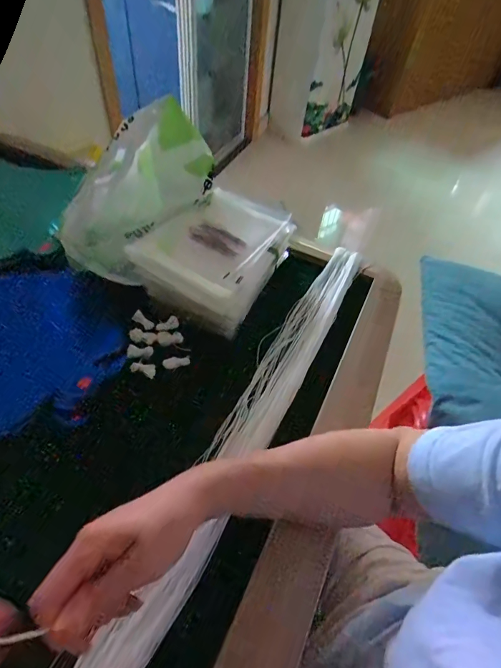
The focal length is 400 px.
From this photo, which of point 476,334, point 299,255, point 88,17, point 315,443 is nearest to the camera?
point 315,443

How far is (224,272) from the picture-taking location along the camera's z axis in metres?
0.500

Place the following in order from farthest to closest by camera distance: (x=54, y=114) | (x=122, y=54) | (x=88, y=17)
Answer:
(x=122, y=54) > (x=54, y=114) > (x=88, y=17)

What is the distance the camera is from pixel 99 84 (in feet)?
4.280

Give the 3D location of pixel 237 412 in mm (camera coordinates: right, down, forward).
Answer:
(-14, 89, 455)

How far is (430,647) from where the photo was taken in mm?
240

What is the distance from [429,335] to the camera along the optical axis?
2.492ft

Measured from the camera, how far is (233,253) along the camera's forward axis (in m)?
0.532

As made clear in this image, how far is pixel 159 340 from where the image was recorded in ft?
1.659

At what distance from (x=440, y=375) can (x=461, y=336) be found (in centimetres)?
9.6

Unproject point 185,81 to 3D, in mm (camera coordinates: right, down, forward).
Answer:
(-370, -1442, 2279)

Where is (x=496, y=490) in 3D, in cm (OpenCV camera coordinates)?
(16.4, 10.5, 26.7)

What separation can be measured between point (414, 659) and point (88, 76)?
1594 millimetres

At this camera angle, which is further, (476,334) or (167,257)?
(476,334)

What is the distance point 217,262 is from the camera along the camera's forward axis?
506 millimetres

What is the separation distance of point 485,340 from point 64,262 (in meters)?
0.694

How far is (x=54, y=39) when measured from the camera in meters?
1.216

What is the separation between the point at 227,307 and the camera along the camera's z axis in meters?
0.502

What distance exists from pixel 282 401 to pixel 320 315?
5.76 inches

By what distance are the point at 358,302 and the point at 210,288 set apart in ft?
0.929

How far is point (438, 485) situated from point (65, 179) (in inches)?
27.72

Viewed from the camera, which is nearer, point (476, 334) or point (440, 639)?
point (440, 639)

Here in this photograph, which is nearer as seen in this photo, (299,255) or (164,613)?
(164,613)
